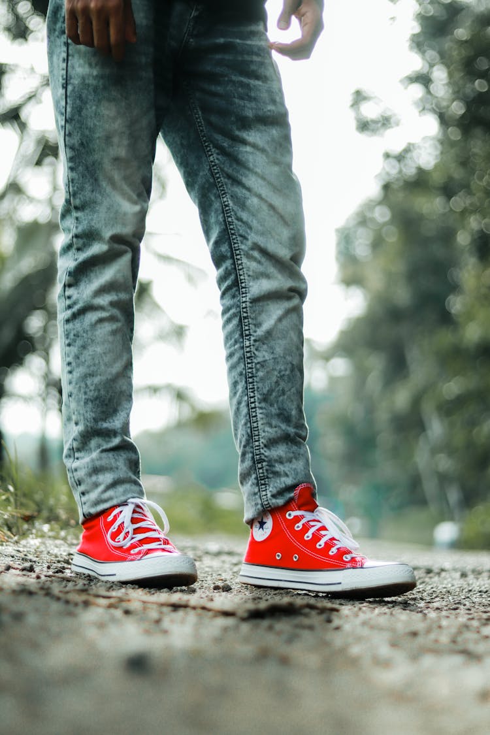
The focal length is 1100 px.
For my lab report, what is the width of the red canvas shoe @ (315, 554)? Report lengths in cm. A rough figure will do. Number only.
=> 13
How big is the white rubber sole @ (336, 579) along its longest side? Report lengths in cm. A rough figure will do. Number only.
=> 27
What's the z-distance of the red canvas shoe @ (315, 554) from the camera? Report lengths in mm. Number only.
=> 1713
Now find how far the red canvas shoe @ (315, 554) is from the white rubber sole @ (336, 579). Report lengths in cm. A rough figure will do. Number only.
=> 5
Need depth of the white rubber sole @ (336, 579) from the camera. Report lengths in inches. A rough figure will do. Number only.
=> 66
